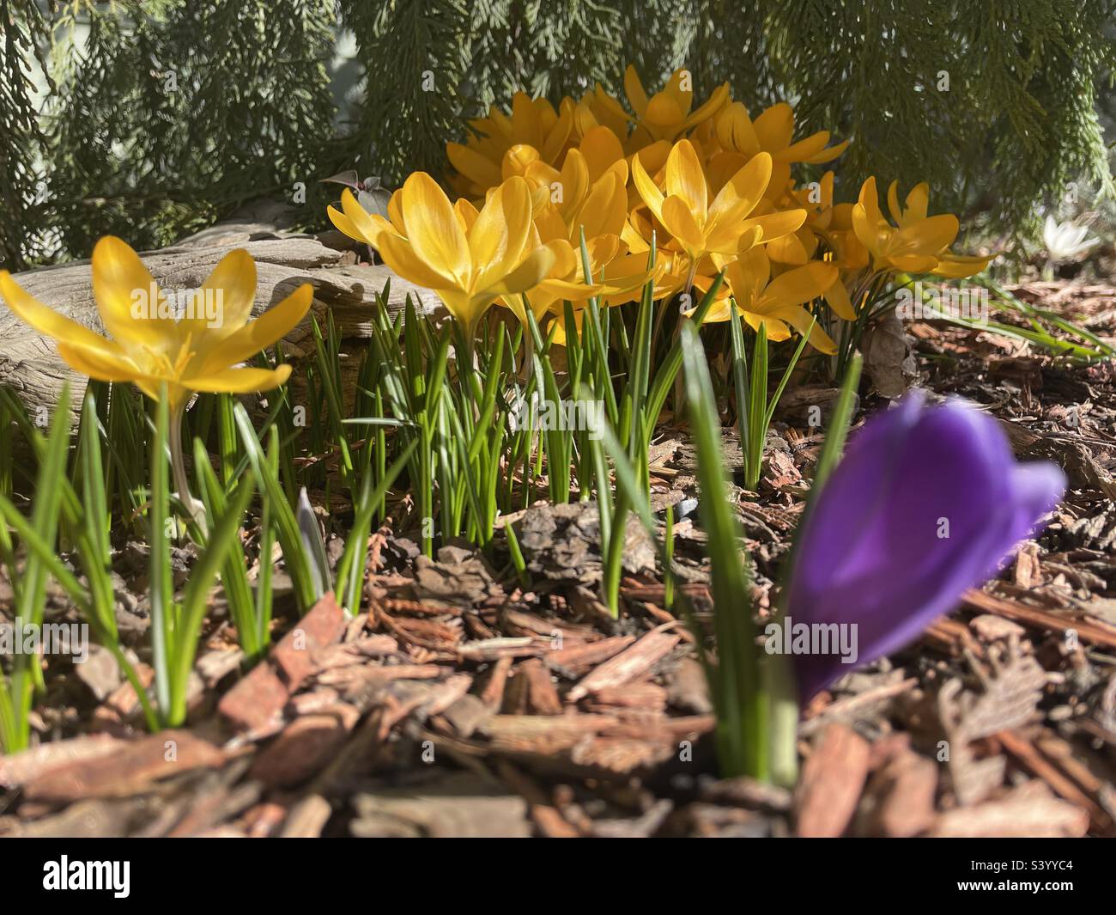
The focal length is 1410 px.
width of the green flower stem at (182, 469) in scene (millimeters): 3
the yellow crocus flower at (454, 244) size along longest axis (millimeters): 49
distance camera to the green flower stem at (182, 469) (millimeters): 292
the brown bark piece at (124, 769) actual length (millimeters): 34
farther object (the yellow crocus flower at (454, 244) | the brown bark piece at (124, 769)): yellow crocus flower
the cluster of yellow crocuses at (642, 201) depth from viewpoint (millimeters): 391
